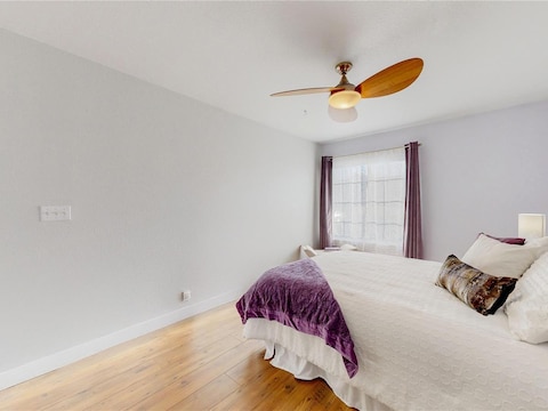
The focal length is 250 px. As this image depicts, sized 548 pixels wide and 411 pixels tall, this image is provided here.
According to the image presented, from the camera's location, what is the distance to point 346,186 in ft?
14.4

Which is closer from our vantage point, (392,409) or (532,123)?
(392,409)

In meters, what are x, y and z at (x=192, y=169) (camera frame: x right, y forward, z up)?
(-0.89, 2.93, 0.40)

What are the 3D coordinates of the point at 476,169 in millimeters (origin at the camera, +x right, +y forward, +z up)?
(2605, 3042, 460)

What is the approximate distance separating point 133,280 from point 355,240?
3287 millimetres

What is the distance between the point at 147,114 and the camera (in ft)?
8.43

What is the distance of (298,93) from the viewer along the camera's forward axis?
75.2 inches

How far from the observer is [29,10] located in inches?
66.6

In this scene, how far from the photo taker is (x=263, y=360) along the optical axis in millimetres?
2037

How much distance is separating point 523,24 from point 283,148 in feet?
9.54

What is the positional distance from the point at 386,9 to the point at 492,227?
114 inches

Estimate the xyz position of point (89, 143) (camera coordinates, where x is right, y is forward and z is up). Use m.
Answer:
(-1.52, 2.24, 0.52)

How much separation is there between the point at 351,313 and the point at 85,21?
252 cm

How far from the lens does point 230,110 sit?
3.19 m

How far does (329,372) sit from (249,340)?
98cm

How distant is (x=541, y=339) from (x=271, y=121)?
332cm

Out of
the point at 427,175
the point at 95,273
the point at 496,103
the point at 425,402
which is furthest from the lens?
the point at 427,175

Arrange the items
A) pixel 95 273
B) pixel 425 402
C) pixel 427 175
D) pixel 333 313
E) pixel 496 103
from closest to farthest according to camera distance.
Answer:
pixel 425 402
pixel 333 313
pixel 95 273
pixel 496 103
pixel 427 175

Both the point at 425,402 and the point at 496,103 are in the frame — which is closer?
the point at 425,402

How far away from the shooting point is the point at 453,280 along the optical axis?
5.07ft

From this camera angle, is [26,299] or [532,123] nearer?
[26,299]

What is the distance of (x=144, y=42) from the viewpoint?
1.94 m

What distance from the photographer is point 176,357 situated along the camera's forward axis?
213cm
